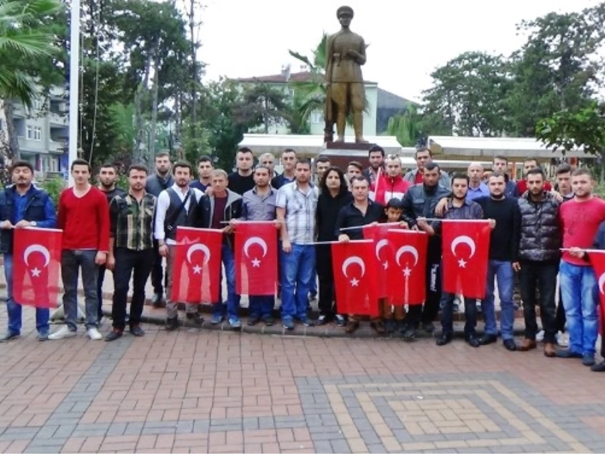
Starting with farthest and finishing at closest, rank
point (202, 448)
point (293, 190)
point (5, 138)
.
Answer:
point (5, 138) → point (293, 190) → point (202, 448)

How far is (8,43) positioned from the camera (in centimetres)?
1307

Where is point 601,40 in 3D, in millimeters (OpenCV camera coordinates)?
(18274, -11400, 40193)

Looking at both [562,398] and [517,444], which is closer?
[517,444]

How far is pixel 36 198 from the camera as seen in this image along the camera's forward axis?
7694 mm

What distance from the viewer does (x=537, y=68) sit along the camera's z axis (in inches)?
1881

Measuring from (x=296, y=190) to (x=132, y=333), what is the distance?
253 centimetres

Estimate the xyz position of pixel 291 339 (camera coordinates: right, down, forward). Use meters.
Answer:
(-0.12, 1.28, 7.71)

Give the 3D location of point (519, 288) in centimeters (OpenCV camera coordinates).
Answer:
(267, 75, 814)

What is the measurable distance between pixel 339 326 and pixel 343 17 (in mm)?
6471

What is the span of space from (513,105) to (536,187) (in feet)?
148

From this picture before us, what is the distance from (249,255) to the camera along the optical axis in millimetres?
7828

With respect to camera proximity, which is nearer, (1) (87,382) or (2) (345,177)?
(1) (87,382)

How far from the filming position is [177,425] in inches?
197

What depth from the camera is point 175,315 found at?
8.21 meters

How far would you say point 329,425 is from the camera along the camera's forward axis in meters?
4.97

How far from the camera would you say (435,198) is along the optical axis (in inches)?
301

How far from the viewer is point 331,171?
773 cm

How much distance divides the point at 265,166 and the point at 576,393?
4165 mm

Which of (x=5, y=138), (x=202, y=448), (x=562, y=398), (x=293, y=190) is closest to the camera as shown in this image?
(x=202, y=448)

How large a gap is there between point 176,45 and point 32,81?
101 ft

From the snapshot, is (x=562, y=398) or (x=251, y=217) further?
(x=251, y=217)

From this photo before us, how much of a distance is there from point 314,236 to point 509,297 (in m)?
2.30
